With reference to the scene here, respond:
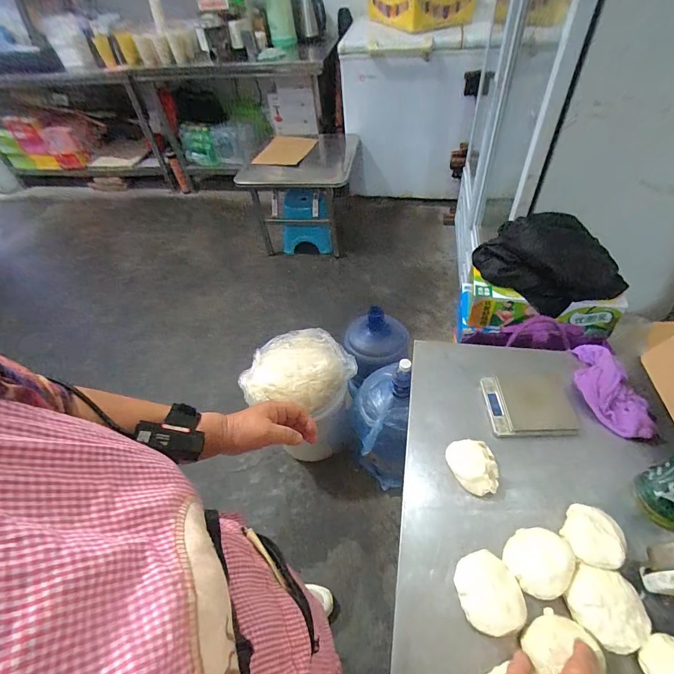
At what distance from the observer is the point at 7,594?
0.148m

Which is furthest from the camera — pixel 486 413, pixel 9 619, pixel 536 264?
pixel 536 264

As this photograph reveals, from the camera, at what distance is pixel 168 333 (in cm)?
196.7

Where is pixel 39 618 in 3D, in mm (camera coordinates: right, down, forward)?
(-119, 113, 148)

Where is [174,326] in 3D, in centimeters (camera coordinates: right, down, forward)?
(-85.0, -5.2, 196.7)

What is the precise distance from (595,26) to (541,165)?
0.264m

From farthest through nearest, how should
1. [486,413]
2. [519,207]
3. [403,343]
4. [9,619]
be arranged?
[403,343], [519,207], [486,413], [9,619]

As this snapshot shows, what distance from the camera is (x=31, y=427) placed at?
0.209 metres

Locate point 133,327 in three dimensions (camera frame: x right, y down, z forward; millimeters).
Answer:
(-1093, -47, 2027)

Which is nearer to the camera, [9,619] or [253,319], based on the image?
[9,619]

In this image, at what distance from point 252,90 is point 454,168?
4.496 ft

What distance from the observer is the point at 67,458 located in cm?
21.2

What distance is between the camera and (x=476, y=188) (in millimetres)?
1757

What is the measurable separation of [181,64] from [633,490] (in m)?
2.644

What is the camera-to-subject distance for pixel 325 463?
4.409 ft

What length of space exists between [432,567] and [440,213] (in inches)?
96.71

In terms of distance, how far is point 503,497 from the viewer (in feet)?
1.572

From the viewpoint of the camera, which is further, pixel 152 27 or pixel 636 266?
pixel 152 27

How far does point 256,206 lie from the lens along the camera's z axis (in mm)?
2399

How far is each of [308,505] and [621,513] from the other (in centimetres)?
99.7

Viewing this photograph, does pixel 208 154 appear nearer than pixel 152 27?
No

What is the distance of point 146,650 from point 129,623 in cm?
1.5

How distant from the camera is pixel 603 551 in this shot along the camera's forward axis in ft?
1.310
